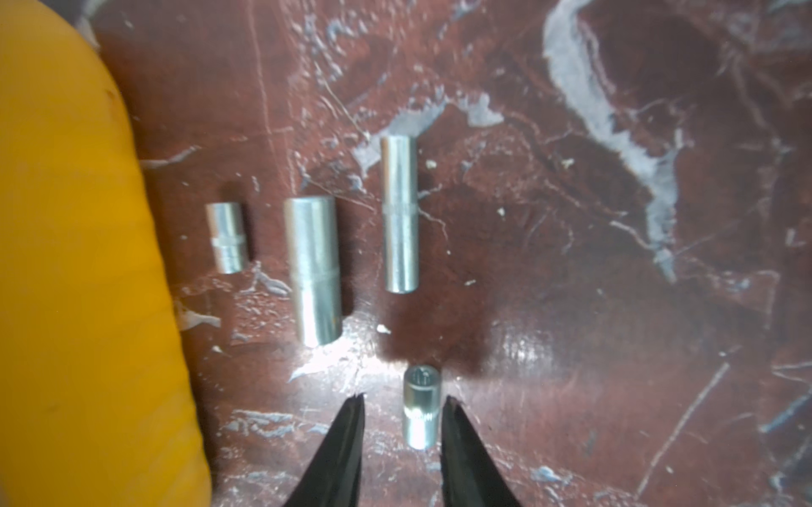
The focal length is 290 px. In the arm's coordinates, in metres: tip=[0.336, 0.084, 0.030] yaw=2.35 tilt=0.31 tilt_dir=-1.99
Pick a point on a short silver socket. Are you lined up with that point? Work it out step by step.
Short silver socket: pixel (422, 408)
Where the gripper would land: (404, 393)
Offset right in the picture ≈ 0.007 m
Offset up in the picture ≈ -0.004 m
Picture right, in the arm's axes = (cos(yaw), sin(yaw)) = (cos(2.35), sin(2.35)) = (-0.703, 0.711)
Picture up, in the arm's axes = (-sin(yaw), cos(yaw)) = (-0.711, -0.703)
Move = offset right * picture right + offset up * picture up = 0.007 * (-0.703, 0.711) + (-0.004) * (-0.711, -0.703) = (-0.002, 0.008) m
New position = tip + move = (0.336, 0.084) + (-0.002, 0.008) = (0.334, 0.092) m
Distance to move = sqrt((-0.002)^2 + 0.008^2) = 0.008 m
Lined up (within 0.02 m)? 0.008 < 0.02, so yes
